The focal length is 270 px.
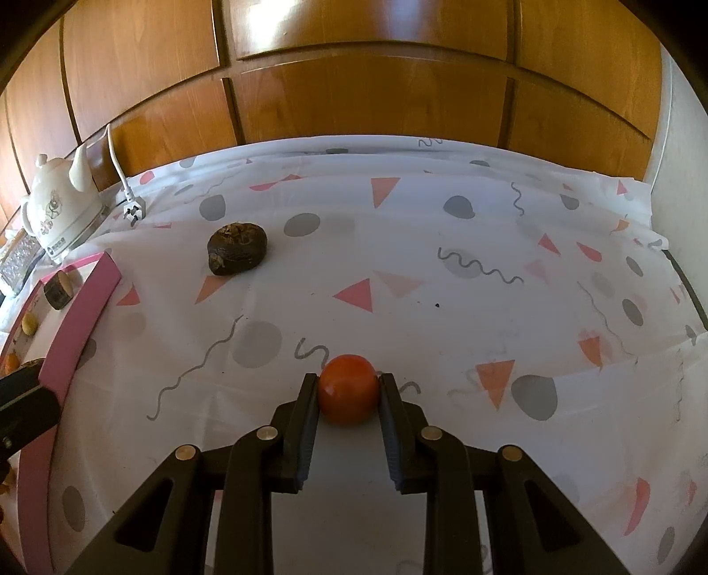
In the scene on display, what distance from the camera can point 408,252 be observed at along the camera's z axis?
18.7 centimetres

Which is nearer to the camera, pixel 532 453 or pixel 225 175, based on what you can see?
pixel 532 453

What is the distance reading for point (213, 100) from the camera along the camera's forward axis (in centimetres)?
26.7

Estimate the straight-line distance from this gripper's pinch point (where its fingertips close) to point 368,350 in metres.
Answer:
0.02

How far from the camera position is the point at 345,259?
185 mm

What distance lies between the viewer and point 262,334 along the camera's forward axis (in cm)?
14.9

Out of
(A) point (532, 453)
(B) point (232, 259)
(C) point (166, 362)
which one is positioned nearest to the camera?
(A) point (532, 453)

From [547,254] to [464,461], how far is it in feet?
0.66

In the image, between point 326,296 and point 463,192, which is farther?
point 463,192

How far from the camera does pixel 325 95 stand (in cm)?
27.4

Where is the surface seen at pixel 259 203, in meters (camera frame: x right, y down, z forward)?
(-0.080, -0.095, 0.224)

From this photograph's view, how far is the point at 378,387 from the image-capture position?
111 mm

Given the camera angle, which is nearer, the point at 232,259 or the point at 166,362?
the point at 166,362

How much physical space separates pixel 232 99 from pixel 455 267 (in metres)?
0.37

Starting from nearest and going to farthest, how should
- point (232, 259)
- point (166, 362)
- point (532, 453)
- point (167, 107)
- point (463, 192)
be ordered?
point (532, 453)
point (166, 362)
point (232, 259)
point (463, 192)
point (167, 107)

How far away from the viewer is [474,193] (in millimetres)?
214

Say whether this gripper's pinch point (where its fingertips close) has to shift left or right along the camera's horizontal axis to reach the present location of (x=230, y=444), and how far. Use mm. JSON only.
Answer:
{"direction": "left", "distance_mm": 55}

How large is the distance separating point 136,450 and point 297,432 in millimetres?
104

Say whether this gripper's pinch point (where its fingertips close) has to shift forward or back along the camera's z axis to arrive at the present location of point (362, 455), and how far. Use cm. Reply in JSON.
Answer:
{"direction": "back", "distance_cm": 2.5}

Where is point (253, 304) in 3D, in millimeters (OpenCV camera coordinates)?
(-59, -3, 164)

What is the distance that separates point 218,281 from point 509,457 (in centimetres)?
19.3

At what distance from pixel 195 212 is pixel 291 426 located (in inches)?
9.39

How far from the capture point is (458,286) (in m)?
0.17

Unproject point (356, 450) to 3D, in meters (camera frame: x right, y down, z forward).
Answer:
(0.004, 0.061, 0.106)

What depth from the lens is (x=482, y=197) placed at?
21.4 centimetres

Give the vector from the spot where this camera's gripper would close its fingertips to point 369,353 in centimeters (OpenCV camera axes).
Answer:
(1.0, -1.4, 0.9)
